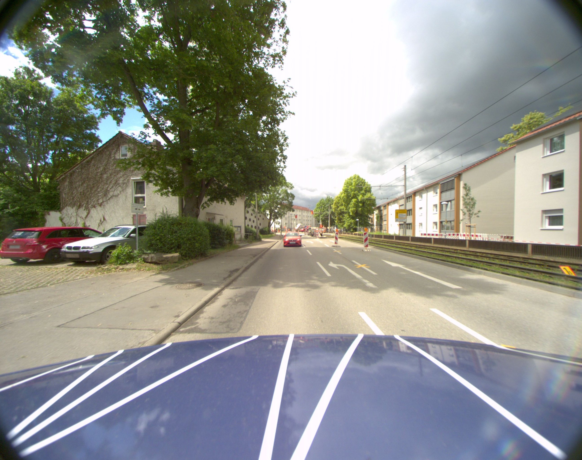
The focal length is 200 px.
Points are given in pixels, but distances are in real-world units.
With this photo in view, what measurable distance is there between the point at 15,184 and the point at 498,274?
1381 inches

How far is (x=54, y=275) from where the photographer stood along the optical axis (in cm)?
719

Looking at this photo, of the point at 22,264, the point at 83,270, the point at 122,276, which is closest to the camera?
the point at 122,276

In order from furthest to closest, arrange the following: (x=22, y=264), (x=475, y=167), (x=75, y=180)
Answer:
(x=475, y=167), (x=75, y=180), (x=22, y=264)

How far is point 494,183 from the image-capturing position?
23.4 meters

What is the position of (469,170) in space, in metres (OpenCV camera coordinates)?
(20.48, -7.18, 23.64)

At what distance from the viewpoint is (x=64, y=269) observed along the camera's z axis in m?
8.26

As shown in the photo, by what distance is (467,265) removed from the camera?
9.09m

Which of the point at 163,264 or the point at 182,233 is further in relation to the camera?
the point at 182,233

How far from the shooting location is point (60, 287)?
231 inches

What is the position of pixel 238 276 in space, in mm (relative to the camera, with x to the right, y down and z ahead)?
(-1945, 1605, 7403)

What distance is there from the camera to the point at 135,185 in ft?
50.6

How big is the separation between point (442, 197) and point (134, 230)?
1318 inches

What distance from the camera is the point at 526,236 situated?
1607 centimetres

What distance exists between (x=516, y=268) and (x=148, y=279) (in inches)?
566

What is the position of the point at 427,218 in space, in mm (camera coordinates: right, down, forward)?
(21483, -2230, 32475)

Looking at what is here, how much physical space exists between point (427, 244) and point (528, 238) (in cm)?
661

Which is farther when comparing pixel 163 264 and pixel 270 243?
pixel 270 243

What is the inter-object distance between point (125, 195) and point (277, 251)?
478 inches

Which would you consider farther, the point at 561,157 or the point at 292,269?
the point at 561,157

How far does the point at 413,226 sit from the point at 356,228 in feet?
80.6

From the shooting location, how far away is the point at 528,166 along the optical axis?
52.0ft

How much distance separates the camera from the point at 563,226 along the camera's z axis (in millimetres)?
13731
